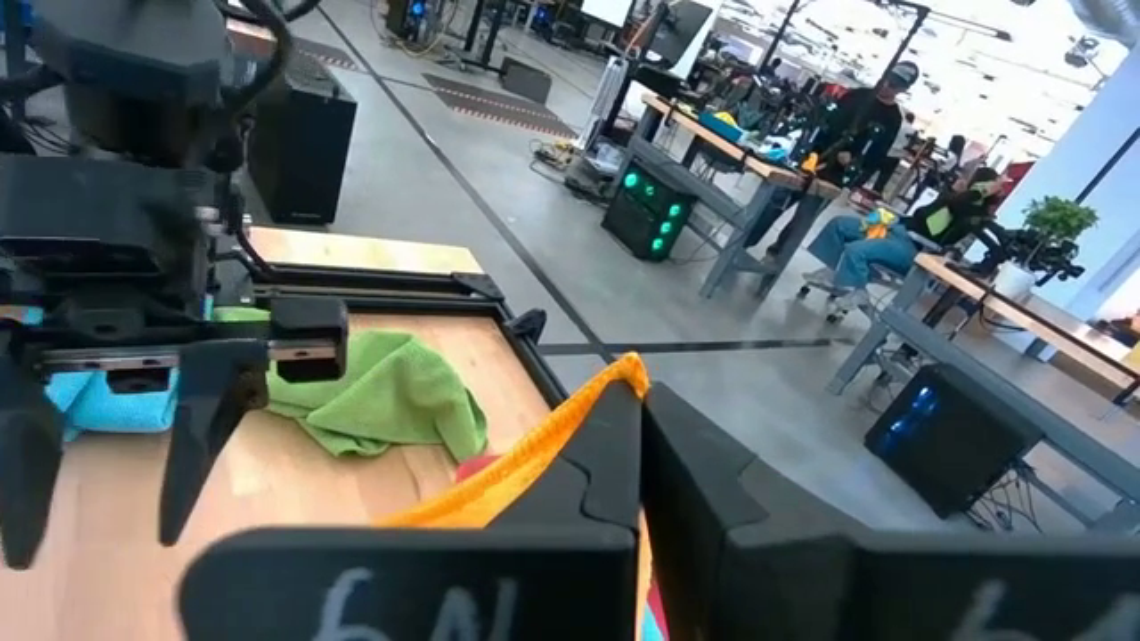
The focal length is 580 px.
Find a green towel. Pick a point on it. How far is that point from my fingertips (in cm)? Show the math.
Where the fingertips would meet: at (624, 414), depth ≈ 10.9 cm
Green towel: at (401, 401), depth ≈ 54.0 cm
Ahead = object depth - fingertip depth = 54.0 - 10.9 = 43.1 cm
Right of the fingertips ≈ -16.7 cm
Down from the fingertips ≈ 6.1 cm
Straight-line distance = sqrt(ahead^2 + right^2 + down^2) = sqrt(43.1^2 + (-16.7)^2 + 6.1^2) = 46.6 cm
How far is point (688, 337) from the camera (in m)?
3.005
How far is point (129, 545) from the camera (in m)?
0.389
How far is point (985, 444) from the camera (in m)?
2.380
